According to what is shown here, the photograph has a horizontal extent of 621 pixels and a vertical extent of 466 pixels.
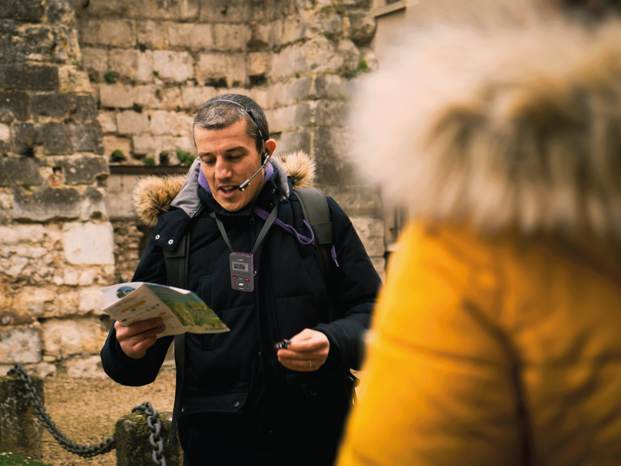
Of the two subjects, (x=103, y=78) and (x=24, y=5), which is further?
(x=103, y=78)

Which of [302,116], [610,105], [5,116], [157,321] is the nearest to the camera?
[610,105]

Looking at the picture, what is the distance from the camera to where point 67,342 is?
634 cm

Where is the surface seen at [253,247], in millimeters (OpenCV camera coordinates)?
(-206, 52, 2025)

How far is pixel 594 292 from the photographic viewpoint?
0.68 metres

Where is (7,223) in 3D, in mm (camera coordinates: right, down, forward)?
(-3305, -99, 6087)

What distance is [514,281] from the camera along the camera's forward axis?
2.26 feet

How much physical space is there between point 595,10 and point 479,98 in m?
0.21

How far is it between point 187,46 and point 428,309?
848 centimetres

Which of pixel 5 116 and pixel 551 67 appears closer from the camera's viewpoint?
pixel 551 67

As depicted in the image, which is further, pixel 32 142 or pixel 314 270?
pixel 32 142

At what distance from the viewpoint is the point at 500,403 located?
27.4 inches

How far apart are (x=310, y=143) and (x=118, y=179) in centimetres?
279

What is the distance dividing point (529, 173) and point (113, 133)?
8142 mm

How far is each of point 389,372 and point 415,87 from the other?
0.39 metres

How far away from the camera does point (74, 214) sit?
20.7ft

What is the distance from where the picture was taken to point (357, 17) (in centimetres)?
805

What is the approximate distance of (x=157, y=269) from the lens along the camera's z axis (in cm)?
209

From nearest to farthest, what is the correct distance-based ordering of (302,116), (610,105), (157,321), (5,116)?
(610,105)
(157,321)
(5,116)
(302,116)

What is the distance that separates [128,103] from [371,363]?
26.7 ft

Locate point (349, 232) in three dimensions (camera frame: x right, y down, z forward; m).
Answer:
(0.15, 0.00, 2.20)

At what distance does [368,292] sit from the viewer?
2.10 meters

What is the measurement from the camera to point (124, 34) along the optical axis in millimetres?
8134
